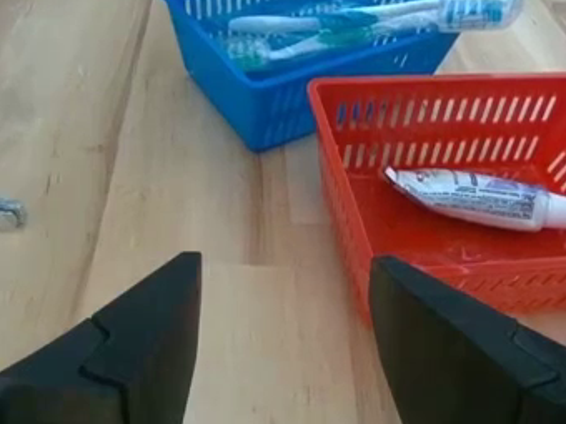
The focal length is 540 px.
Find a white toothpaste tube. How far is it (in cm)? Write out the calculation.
Location: (473, 197)
Edges: (479, 223), (490, 176)
Size in pixels = √((490 − 479)² + (223 − 176)²) = 48 px
Real size ≈ 2.3 cm
Depth = focal length × real size ÷ size in pixels = 540 × 2.3 ÷ 48 = 25.9 cm
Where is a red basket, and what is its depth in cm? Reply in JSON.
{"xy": [540, 128], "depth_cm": 28.6}
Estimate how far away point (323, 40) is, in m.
0.321
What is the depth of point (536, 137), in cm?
28.9
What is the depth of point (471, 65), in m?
0.376
